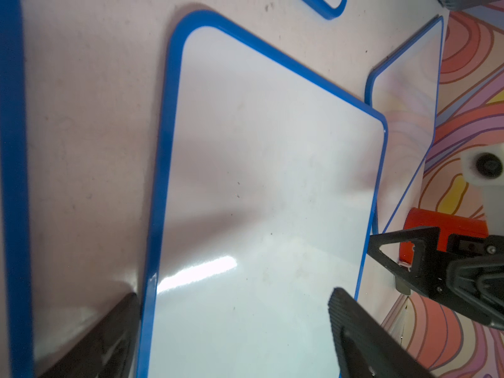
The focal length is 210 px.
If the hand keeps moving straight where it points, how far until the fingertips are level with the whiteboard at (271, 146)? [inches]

3 in or so.

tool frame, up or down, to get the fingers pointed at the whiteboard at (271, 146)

Move up.

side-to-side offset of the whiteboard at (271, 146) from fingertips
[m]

Roughly 0.03 m right for the whiteboard at (271, 146).

